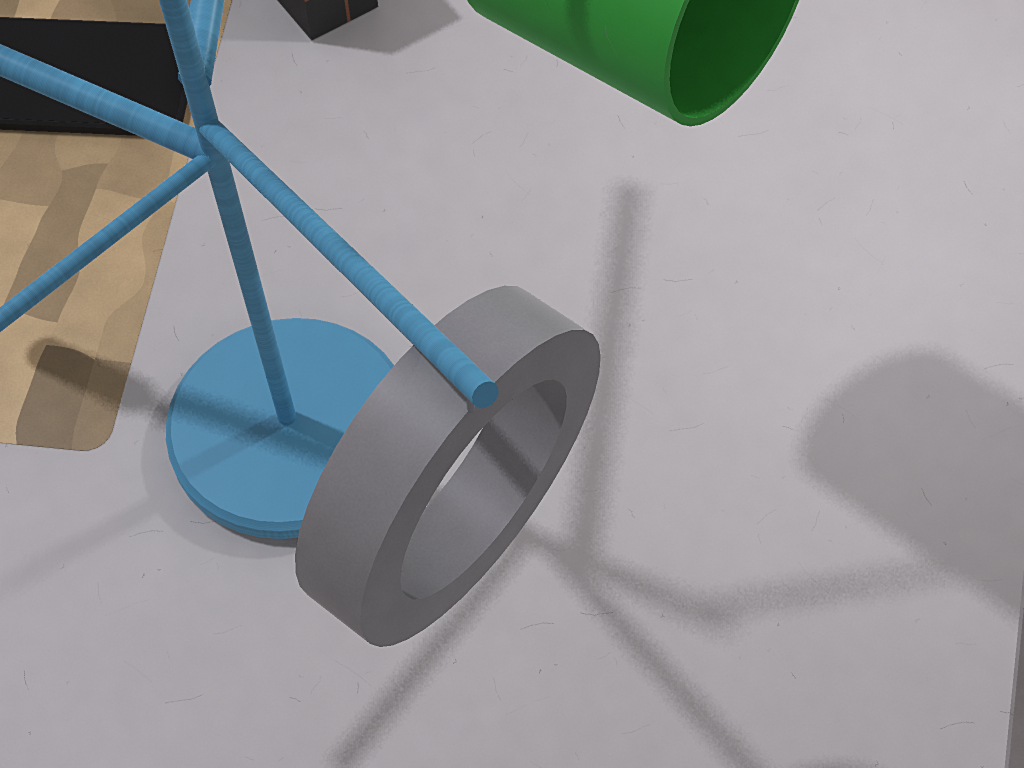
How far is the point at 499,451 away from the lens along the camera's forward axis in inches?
19.28

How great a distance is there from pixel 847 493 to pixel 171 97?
0.40 m

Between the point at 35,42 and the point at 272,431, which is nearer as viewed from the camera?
the point at 272,431

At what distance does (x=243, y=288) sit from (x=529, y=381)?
21.8 cm

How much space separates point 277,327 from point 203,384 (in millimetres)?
44

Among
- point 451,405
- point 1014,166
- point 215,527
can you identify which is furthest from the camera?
point 1014,166

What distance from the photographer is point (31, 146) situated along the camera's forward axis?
2.646 feet

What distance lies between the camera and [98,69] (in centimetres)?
82.2

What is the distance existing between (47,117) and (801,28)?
0.40 meters

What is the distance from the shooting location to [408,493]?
1.310 feet

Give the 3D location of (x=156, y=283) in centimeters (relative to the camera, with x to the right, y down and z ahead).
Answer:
(-17.4, -4.9, 76.3)

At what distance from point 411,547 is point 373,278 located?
9.5cm

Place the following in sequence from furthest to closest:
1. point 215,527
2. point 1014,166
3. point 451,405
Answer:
point 1014,166, point 215,527, point 451,405

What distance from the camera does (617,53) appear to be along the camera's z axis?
48.9cm

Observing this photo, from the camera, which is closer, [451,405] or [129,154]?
[451,405]

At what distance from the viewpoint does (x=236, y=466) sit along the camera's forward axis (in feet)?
2.28

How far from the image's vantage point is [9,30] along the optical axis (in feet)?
2.75

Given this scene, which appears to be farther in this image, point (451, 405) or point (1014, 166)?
point (1014, 166)

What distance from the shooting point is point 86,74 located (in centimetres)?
82.0

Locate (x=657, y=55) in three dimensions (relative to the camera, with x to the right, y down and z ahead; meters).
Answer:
(0.045, -0.101, 0.477)

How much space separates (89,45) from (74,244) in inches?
4.91

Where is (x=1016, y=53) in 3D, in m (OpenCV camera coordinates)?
(0.270, -0.177, 0.833)

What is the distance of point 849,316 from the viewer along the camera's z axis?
74.9cm
